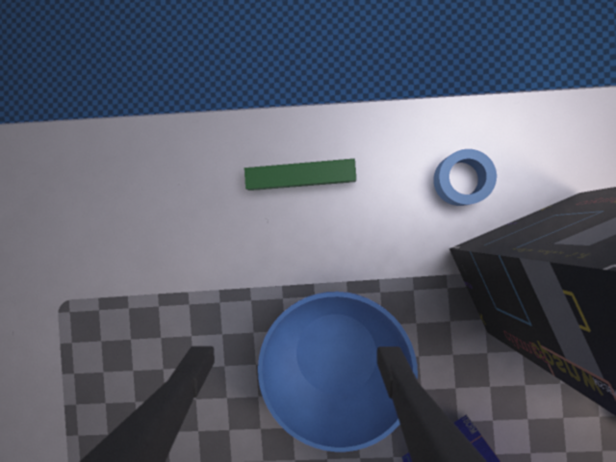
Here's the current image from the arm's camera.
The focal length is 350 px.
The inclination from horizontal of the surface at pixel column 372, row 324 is 43 deg.
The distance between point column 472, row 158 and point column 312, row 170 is 0.142 meters.
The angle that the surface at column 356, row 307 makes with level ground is 51 deg.
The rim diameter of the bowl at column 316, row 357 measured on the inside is 0.124 meters.
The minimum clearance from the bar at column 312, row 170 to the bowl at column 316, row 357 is 0.100 meters.
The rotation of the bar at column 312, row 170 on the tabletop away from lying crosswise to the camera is 4 deg.
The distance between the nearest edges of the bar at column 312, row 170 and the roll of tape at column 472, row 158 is 0.073 meters.
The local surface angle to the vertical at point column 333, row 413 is 42 deg.
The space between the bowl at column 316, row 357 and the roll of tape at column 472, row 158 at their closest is 0.114 meters.
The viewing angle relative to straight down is 4 deg.
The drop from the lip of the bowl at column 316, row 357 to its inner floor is 0.042 meters.
